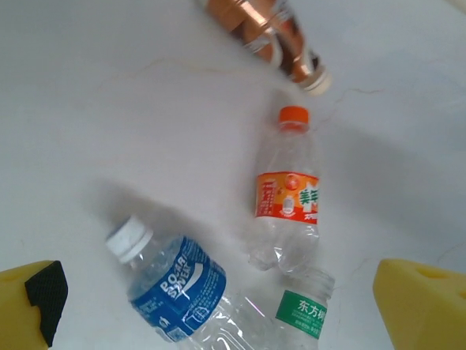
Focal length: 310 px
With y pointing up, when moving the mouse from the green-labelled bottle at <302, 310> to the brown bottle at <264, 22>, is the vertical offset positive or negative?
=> positive
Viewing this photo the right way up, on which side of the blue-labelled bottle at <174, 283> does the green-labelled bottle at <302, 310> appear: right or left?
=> right
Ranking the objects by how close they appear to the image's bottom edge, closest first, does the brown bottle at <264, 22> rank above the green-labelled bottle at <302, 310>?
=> no
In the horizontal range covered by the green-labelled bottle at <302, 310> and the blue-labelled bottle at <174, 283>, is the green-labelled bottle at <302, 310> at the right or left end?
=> right
